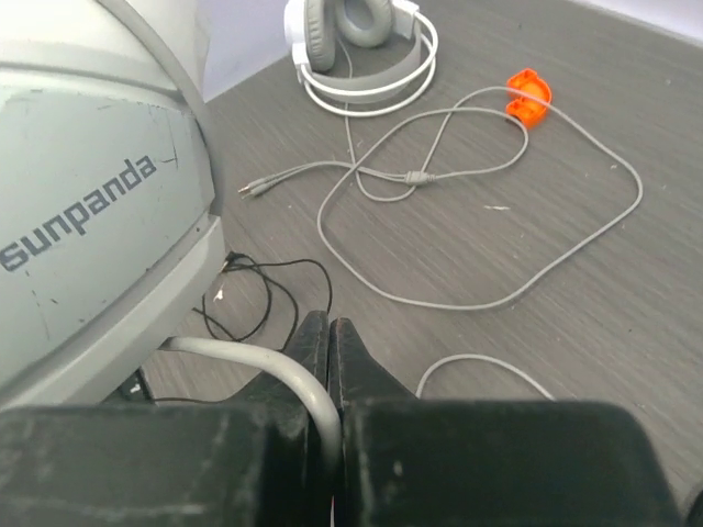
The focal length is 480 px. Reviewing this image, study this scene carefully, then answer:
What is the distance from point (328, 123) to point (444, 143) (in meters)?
0.153

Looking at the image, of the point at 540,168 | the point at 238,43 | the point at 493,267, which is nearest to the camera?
the point at 493,267

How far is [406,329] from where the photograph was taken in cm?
42.1

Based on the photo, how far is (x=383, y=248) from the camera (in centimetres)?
47.8

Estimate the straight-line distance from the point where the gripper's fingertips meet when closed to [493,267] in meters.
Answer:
0.323

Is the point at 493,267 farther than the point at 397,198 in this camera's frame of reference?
No

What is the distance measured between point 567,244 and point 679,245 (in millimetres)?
90

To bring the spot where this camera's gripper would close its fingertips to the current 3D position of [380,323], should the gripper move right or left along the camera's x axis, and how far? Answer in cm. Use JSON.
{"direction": "right", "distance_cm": 3.3}

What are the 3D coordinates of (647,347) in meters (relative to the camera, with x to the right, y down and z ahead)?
(0.231, 0.066, 0.373)

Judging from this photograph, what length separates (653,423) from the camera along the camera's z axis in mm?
342

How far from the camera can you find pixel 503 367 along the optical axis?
386 millimetres

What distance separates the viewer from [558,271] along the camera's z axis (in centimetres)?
42.5

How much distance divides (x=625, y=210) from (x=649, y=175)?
0.052 meters

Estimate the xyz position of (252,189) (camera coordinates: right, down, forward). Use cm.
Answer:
(-11.8, -8.7, 55.8)

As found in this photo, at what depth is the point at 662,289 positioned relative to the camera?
1.306 feet

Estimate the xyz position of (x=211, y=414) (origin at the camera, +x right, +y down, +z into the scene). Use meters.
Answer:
(-0.010, 0.011, 0.034)

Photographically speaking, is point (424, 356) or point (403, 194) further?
point (403, 194)

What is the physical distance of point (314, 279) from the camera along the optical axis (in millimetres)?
472

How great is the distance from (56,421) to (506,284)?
1.396ft

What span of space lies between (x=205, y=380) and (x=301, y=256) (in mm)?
154

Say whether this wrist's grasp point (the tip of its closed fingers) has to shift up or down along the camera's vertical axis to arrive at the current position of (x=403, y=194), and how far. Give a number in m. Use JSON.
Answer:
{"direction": "up", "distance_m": 0.093}

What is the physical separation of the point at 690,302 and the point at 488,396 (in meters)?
0.182

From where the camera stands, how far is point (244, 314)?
464 mm

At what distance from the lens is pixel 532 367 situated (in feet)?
1.252

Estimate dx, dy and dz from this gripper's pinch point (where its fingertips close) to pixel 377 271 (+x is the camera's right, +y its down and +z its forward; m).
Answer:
(0.032, -0.012, 0.313)

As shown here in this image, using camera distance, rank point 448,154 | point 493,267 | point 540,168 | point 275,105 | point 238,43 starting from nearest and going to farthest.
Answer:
1. point 493,267
2. point 540,168
3. point 448,154
4. point 275,105
5. point 238,43

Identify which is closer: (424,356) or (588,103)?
(424,356)
